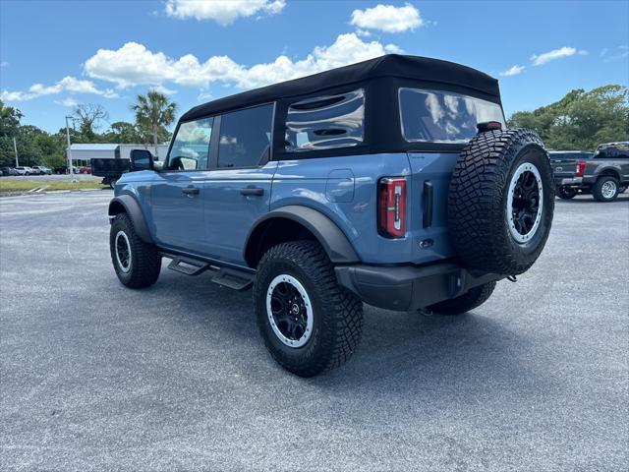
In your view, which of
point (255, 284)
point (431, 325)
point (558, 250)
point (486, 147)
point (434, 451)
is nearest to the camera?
point (434, 451)

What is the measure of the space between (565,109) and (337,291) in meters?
59.0

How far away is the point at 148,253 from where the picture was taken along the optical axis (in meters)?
4.97

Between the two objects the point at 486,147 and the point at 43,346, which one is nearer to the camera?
the point at 486,147

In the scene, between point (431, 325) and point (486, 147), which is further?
point (431, 325)

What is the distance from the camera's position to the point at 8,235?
30.3 ft

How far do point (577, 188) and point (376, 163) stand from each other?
47.9ft

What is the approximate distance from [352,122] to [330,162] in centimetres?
30

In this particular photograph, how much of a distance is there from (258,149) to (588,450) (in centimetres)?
288

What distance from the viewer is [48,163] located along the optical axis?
3100 inches

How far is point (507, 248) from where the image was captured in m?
2.63

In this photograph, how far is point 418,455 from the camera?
2172 mm

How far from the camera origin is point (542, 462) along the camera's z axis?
211 cm

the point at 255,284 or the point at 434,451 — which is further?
the point at 255,284

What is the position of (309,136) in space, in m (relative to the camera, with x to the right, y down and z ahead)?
(-0.04, -0.71, 3.12)

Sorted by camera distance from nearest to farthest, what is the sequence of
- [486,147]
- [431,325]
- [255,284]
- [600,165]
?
1. [486,147]
2. [255,284]
3. [431,325]
4. [600,165]

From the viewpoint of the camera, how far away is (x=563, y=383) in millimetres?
2869

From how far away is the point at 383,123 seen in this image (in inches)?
104

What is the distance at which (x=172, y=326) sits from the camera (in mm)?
3953

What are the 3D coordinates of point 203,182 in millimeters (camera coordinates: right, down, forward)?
(-998, -484, 3928)

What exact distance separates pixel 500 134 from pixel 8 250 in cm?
826

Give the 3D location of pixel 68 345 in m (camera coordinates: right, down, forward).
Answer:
(-2.00, 0.89, 3.54)

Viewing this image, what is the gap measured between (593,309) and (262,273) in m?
3.36
